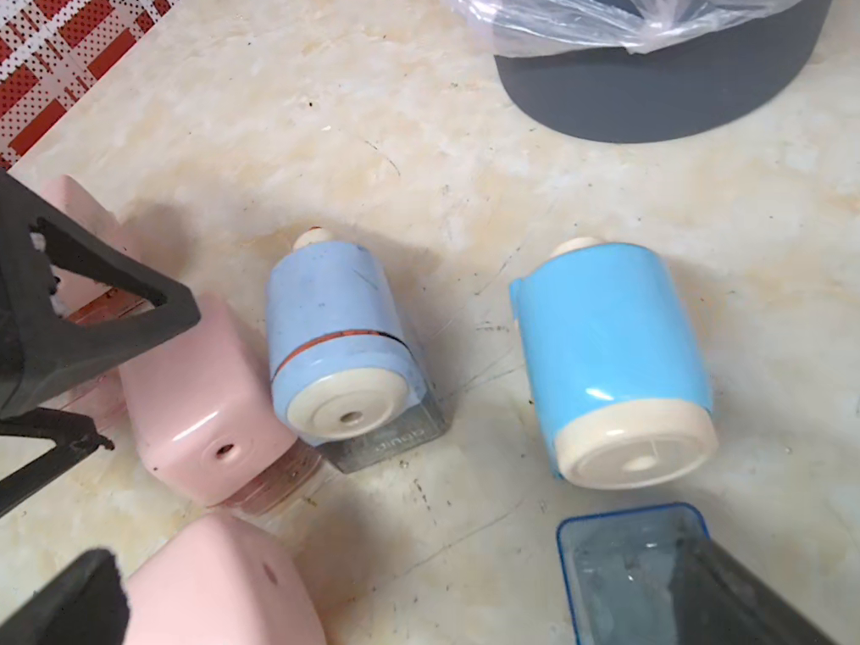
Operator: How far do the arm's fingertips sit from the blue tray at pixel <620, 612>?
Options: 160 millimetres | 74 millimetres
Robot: 160 millimetres
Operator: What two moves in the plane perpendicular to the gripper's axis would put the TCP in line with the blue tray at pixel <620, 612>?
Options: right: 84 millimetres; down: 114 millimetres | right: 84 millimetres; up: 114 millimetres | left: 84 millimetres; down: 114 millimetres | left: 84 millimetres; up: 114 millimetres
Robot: right: 84 millimetres; down: 114 millimetres
